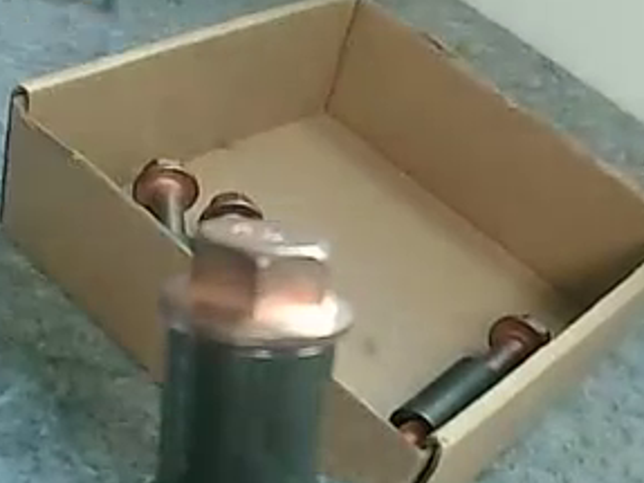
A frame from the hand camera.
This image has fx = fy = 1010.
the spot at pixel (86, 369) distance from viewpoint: 26.9 cm
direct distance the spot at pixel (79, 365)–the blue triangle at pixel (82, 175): no blue triangle visible
